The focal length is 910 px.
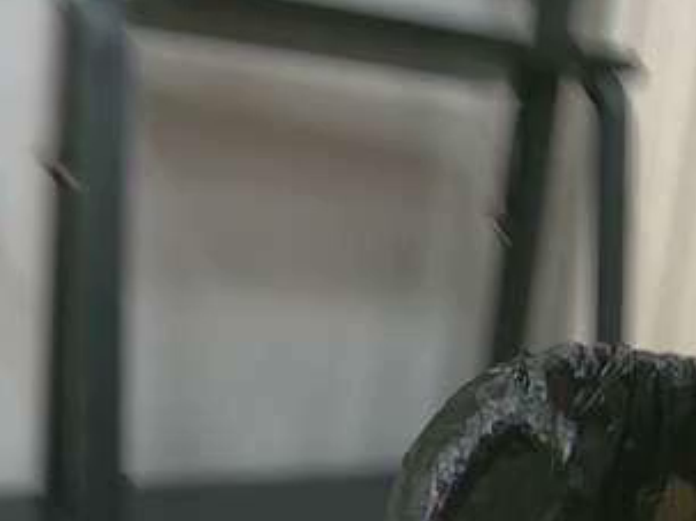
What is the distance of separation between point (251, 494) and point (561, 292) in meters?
0.459

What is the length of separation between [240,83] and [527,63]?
340mm

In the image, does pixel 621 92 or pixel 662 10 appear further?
pixel 662 10

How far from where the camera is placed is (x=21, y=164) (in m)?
0.946

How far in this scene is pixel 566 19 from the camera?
3.473 ft

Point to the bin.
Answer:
(692, 480)

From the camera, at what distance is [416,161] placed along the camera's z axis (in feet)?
3.830

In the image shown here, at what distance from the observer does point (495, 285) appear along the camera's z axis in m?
1.107

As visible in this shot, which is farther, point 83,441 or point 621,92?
point 621,92

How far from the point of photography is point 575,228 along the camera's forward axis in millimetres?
1130

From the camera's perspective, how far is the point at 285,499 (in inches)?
40.16

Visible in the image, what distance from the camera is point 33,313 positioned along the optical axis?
38.09 inches

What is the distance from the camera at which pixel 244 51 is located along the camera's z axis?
3.409 ft

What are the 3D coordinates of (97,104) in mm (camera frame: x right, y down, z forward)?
(-195, -120, 724)

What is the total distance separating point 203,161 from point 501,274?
37.5 centimetres

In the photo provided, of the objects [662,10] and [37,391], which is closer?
[37,391]

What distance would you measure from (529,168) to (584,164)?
0.312 feet

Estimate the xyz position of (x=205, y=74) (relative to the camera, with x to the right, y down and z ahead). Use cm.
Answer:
(-15.7, -20.3, 102.5)
